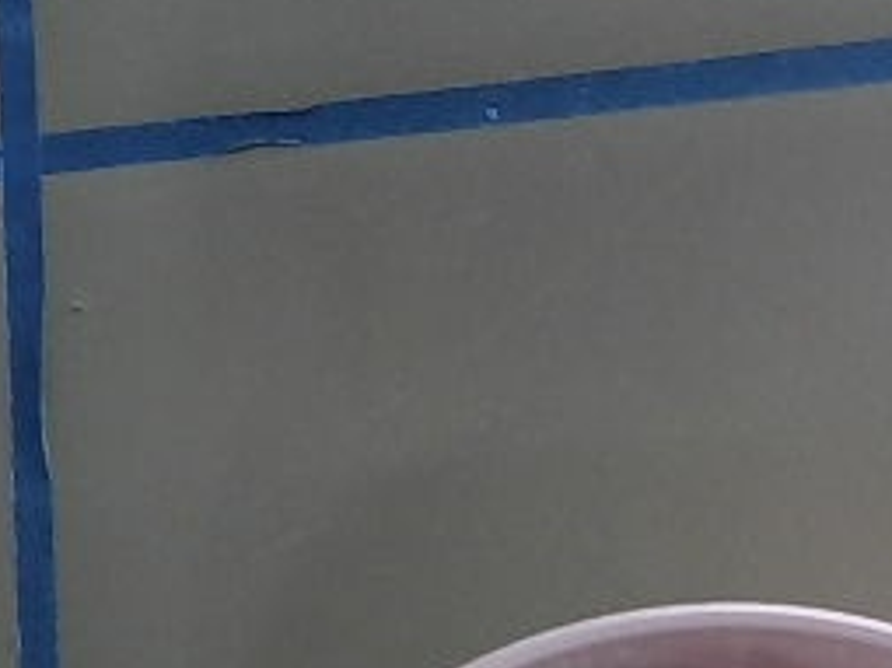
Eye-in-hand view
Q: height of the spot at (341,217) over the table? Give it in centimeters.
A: It's 0.0 cm up.
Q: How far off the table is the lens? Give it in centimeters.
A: It's 36.7 cm up.
